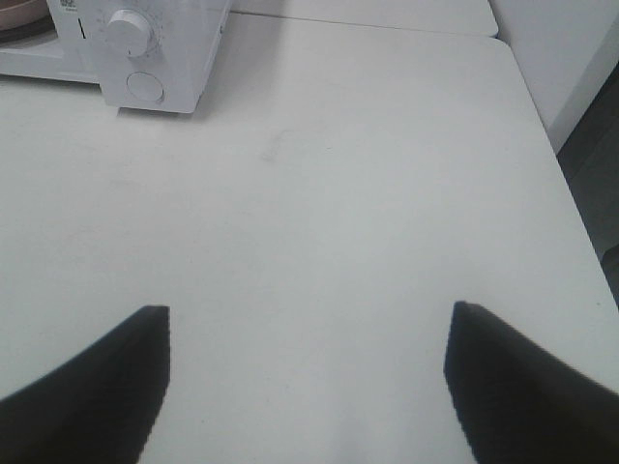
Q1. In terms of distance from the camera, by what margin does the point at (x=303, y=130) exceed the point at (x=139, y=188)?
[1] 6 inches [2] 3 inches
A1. [2] 3 inches

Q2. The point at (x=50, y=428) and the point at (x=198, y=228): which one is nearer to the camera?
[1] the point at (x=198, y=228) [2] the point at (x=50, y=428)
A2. [2] the point at (x=50, y=428)

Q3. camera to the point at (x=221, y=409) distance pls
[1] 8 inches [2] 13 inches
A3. [2] 13 inches

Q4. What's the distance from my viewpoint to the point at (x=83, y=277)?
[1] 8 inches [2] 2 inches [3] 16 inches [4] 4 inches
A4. [3] 16 inches

